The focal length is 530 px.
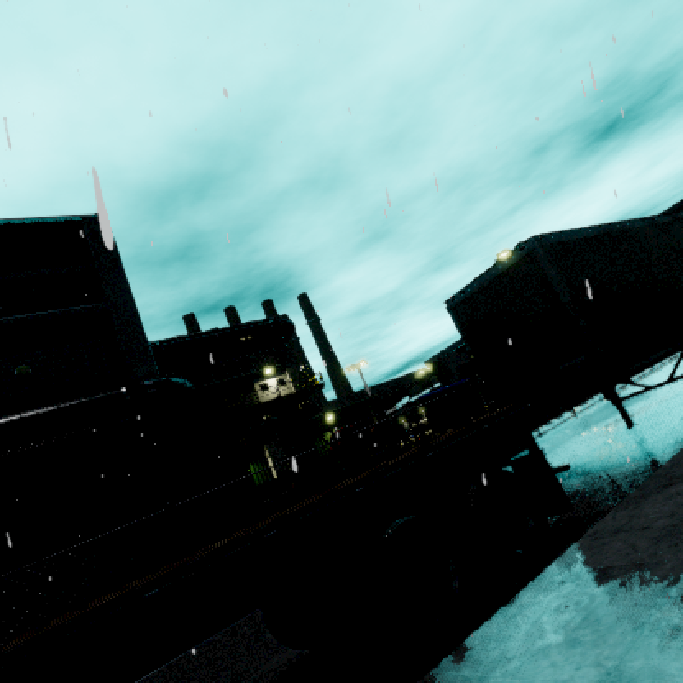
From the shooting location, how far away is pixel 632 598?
3105 mm

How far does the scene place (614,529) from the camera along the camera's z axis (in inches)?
172

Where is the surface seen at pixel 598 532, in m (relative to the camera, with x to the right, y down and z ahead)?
(2.11, 1.54, 4.48)

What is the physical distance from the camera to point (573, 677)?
8.62 feet

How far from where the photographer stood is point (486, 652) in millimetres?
3310

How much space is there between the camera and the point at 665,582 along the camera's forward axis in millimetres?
3110

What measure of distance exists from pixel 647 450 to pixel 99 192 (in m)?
9.93

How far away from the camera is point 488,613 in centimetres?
534

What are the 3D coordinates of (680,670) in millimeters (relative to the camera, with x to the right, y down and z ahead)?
(1402, 1340, 2304)

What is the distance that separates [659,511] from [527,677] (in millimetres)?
2190

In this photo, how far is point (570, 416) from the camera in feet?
55.8

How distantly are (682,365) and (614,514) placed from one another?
17515mm

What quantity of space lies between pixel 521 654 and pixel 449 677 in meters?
0.45

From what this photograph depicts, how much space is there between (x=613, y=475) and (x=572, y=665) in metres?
6.58

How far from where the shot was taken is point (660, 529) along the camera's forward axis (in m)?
3.91

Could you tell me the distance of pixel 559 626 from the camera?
3.20 metres

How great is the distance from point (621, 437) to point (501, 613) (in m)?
9.17

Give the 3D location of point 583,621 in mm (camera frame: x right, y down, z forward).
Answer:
(1365, 1550, 3116)
